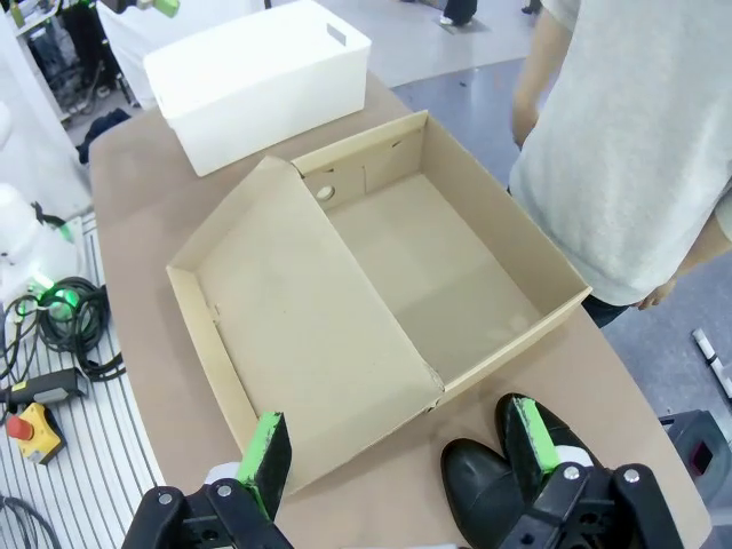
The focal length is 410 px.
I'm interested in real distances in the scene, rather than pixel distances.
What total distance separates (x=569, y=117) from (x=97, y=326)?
84.8 centimetres

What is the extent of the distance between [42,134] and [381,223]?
1.77 metres

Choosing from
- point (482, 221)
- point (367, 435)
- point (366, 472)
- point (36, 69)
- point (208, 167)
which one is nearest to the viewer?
point (367, 435)

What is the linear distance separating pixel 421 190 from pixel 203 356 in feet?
1.31

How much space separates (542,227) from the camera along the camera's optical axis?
0.66 metres

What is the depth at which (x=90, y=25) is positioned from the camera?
6.424ft

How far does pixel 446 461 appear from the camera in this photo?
1.382ft

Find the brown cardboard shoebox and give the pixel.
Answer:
[446, 276]

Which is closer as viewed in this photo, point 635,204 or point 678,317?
point 635,204

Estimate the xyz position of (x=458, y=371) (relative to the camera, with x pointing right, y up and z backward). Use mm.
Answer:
(115, -108, -499)

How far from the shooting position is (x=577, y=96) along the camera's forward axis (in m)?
0.47

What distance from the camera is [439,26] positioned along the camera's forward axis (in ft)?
8.94

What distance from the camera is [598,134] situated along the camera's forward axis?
464mm

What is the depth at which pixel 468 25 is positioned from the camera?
2.76 m

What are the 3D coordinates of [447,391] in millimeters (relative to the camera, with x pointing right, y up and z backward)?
(78, -102, -379)

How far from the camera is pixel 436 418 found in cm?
47.1

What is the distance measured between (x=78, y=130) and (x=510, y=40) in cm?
327.0

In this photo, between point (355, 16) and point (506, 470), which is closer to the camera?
point (506, 470)
